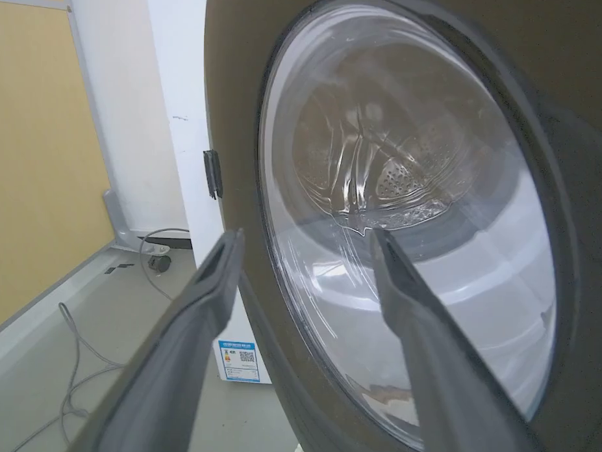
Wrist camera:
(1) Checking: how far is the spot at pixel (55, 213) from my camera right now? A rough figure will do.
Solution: 34 in.
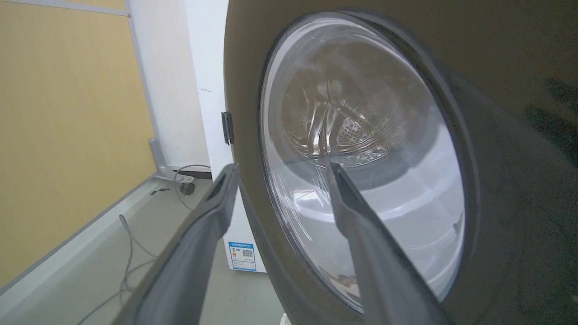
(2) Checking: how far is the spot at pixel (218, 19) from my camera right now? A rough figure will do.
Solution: 14 in.
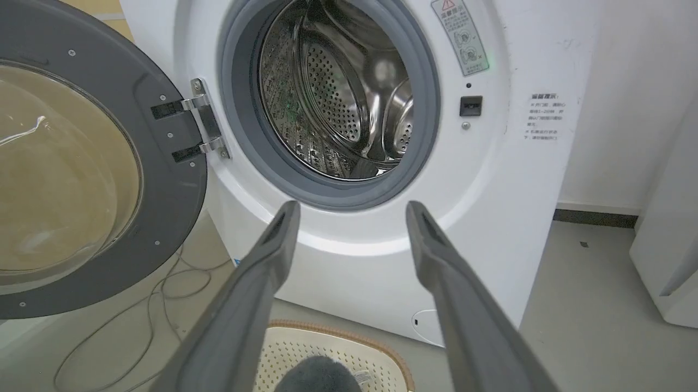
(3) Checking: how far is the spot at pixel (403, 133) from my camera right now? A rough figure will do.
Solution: 28 in.
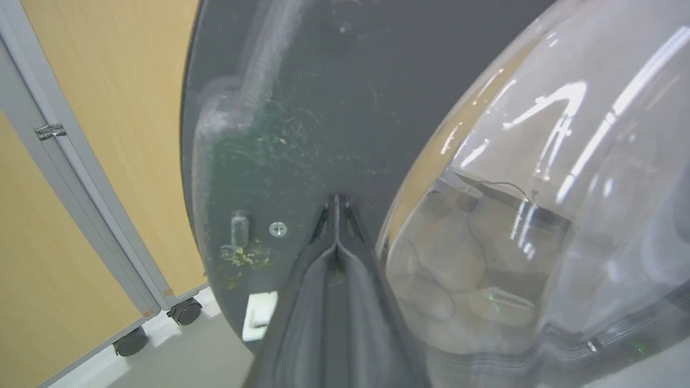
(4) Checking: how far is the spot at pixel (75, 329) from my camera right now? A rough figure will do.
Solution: 20 in.
